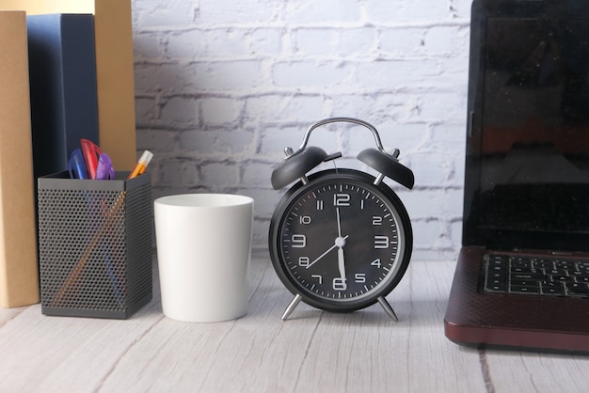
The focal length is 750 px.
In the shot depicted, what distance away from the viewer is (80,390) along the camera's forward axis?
0.65 m

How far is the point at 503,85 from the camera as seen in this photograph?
951mm

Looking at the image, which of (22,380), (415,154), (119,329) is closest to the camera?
(22,380)

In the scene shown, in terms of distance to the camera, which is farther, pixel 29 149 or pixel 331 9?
pixel 331 9

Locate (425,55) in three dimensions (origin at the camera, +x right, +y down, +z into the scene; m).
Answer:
(0.19, -0.21, 1.12)

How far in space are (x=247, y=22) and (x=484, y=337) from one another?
24.9 inches

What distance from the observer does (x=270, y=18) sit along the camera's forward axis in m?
1.14

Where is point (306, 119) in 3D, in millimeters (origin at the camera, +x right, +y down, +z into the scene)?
(18, -118, 1151)

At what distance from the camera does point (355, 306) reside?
847 millimetres

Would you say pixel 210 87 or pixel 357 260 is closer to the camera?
pixel 357 260

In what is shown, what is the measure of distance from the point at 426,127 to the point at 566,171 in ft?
0.79

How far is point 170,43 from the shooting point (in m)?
1.16

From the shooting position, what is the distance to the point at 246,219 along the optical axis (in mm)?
851

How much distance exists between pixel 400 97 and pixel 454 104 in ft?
0.27

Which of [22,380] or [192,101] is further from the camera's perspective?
[192,101]

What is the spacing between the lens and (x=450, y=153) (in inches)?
44.8

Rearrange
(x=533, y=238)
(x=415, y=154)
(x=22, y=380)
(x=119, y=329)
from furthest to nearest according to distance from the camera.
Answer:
1. (x=415, y=154)
2. (x=533, y=238)
3. (x=119, y=329)
4. (x=22, y=380)

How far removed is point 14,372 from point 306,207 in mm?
350

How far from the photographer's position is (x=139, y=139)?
1.20 metres

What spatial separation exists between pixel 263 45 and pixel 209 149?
0.18m

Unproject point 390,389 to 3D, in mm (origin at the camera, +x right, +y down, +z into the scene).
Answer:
(84, 170, 659)

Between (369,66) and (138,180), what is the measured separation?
424 mm

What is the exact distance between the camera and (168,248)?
33.1 inches
